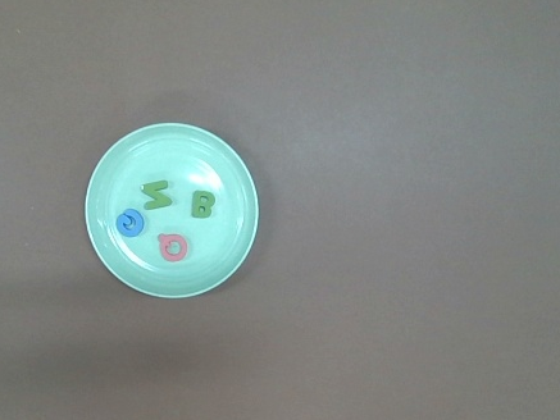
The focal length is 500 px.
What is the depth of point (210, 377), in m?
0.622
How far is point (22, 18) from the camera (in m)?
0.558
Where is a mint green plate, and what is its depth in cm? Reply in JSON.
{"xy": [171, 208], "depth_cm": 58.6}
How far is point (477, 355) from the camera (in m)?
0.607
